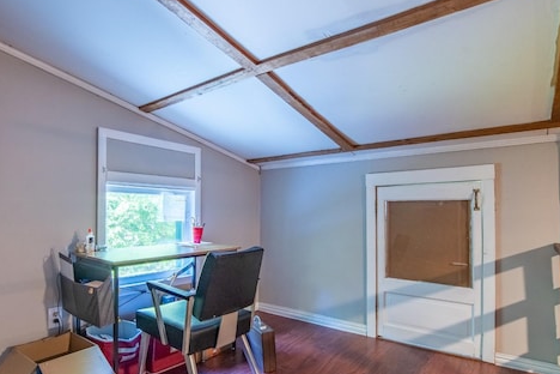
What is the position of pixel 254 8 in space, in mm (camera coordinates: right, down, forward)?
(-132, -843, 1734)

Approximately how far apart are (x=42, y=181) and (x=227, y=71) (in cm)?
146

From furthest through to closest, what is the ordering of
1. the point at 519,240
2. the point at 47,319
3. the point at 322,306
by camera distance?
the point at 322,306 → the point at 519,240 → the point at 47,319

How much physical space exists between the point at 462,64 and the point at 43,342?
2.96 metres

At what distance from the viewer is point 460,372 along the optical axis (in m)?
2.67

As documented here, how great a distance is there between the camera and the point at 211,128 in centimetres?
324

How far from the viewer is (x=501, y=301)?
9.41 feet

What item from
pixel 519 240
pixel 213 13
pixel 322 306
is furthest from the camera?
pixel 322 306

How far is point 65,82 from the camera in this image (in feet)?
8.01

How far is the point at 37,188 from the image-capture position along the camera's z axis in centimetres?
224

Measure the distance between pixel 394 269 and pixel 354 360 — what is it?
3.01 ft

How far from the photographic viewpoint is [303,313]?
148 inches

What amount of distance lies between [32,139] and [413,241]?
10.2 ft

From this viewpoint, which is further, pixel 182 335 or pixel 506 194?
pixel 506 194

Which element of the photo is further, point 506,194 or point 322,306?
point 322,306

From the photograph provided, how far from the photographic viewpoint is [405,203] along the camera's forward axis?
10.8ft

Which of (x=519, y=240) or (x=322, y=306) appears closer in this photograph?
(x=519, y=240)

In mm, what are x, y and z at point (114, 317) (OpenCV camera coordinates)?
(-992, 775, 1981)

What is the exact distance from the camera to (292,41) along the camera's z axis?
1.96 metres

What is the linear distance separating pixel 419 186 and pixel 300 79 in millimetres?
1553

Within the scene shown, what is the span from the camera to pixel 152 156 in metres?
3.01

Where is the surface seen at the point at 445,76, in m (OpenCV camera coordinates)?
(0.94, -0.63, 2.19)

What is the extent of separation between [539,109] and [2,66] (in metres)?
3.42
